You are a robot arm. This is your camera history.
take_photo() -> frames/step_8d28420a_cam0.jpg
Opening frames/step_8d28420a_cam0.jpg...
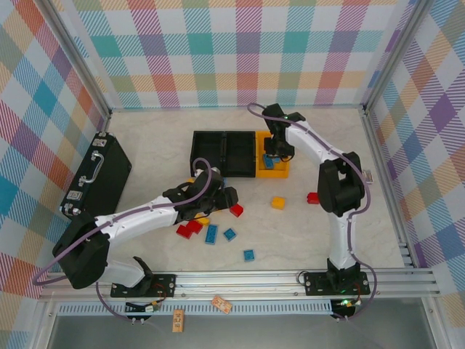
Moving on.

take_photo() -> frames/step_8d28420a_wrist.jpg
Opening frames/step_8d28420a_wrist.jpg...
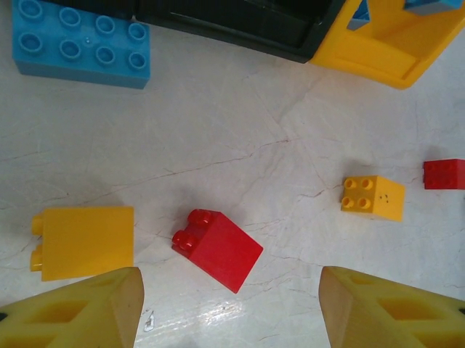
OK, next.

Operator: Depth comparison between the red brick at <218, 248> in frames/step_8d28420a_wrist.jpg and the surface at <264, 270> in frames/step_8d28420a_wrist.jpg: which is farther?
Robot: The surface at <264, 270> in frames/step_8d28420a_wrist.jpg, by depth.
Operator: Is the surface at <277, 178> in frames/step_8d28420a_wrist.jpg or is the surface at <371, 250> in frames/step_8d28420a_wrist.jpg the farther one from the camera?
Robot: Probably the surface at <371, 250> in frames/step_8d28420a_wrist.jpg.
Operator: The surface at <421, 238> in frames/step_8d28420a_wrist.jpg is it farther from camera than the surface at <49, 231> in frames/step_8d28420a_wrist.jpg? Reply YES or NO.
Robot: YES
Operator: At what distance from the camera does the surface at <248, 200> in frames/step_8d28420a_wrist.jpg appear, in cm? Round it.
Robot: Around 21 centimetres.
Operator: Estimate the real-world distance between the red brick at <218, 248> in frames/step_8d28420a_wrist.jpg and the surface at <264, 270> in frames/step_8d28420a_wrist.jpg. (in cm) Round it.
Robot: Best guess: 7 centimetres.
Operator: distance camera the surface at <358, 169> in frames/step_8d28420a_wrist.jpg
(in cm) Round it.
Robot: 26 centimetres.
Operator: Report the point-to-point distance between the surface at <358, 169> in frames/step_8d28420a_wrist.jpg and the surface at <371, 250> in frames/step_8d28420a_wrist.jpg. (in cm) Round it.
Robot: That's roughly 8 centimetres.
